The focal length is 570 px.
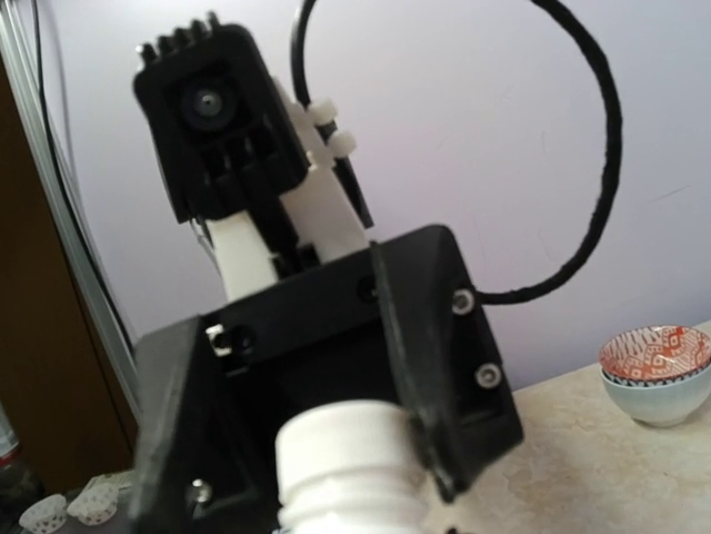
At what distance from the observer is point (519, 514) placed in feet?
1.580

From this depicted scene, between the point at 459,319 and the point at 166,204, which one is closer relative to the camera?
the point at 459,319

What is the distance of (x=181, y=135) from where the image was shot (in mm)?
152

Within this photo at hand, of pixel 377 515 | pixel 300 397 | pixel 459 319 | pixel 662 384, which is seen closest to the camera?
pixel 377 515

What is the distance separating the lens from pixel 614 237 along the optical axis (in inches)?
28.80

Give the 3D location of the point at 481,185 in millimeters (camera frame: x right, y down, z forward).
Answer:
(169, -106, 716)

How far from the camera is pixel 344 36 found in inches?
26.60

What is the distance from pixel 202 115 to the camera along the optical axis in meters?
0.152

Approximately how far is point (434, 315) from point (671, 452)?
498mm

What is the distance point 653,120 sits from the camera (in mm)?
703

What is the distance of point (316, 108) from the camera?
24.1 cm

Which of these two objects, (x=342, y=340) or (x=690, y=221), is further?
(x=690, y=221)

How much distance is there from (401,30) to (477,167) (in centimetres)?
19.7

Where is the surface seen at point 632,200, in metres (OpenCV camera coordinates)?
(0.386, -0.091, 0.723)

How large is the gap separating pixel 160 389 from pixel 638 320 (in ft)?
2.547

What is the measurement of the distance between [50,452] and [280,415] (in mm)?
813

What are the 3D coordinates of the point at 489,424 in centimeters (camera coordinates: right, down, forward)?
(3.6, 4.0, 14.0)

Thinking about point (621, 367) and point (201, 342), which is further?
point (621, 367)

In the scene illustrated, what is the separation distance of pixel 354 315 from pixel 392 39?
60.0 cm

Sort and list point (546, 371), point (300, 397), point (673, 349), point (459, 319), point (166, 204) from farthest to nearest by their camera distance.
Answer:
point (546, 371), point (166, 204), point (673, 349), point (300, 397), point (459, 319)

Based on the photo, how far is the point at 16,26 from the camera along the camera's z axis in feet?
2.102

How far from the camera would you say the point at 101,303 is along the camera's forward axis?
0.701 metres

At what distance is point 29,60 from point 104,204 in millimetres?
214
